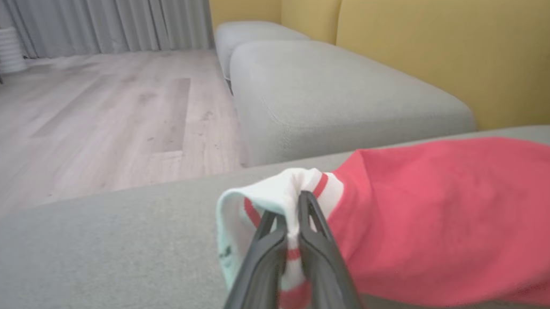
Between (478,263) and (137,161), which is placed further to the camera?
(137,161)

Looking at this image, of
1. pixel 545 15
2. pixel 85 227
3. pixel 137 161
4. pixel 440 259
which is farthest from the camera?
pixel 137 161

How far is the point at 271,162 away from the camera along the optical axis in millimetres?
598

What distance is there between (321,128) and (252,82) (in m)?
0.389

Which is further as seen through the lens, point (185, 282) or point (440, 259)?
point (185, 282)

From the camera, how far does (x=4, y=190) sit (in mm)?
946

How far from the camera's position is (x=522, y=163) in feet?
0.789

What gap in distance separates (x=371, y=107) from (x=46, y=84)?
251.2 cm

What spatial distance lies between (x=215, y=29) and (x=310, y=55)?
2.083 meters

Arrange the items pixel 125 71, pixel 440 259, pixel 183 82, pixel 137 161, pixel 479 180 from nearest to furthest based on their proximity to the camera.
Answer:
pixel 440 259
pixel 479 180
pixel 137 161
pixel 183 82
pixel 125 71

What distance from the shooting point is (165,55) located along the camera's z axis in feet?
9.823

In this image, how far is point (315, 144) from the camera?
0.561 meters

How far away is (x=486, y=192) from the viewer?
0.184m

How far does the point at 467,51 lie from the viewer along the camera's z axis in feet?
2.366

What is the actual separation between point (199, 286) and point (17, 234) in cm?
21.9

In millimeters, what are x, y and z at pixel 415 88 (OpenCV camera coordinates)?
(397, -188, 725)

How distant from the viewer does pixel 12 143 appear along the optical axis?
1.261 metres

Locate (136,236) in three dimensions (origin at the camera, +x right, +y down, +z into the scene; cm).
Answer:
(-13.1, 7.8, 24.7)

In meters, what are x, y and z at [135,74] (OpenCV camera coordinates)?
(-1.164, -0.665, 2.302)

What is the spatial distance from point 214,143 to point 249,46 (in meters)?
0.494

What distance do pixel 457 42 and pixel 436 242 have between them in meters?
0.855

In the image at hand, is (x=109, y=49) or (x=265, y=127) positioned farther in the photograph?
(x=109, y=49)

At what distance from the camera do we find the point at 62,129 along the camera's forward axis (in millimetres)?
1379
